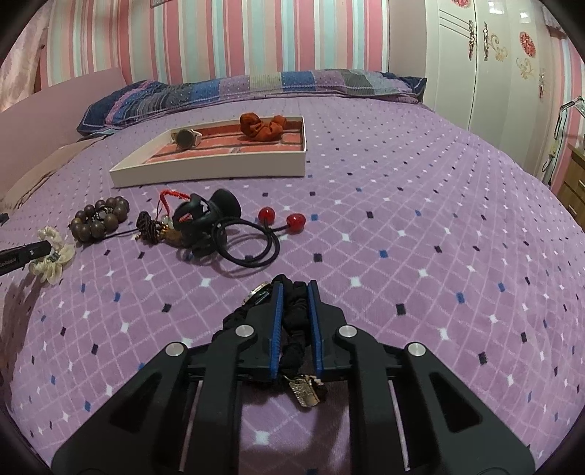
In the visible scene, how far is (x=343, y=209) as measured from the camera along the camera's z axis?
21.9cm

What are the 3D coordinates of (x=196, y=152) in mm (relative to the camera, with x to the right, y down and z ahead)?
(-183, -155, 388)

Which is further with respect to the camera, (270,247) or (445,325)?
(270,247)

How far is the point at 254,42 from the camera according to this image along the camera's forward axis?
1.238 metres

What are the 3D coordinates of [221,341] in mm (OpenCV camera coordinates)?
(-23, 36, 66)

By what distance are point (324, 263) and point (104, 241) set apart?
0.782ft

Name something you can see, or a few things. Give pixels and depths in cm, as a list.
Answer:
- black scrunchie (293,318): 9.6 cm

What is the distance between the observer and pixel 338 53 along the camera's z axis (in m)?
1.290

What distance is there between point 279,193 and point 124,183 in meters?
0.272

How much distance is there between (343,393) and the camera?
0.092 m

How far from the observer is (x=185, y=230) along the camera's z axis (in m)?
0.156

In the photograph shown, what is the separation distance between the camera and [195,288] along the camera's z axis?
0.150m

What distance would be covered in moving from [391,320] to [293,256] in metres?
0.087

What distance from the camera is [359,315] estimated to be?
12.8 centimetres

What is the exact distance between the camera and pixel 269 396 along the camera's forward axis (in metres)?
0.093

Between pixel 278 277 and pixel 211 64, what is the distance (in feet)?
6.264

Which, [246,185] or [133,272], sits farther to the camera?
[246,185]

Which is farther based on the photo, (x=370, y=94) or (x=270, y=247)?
(x=370, y=94)
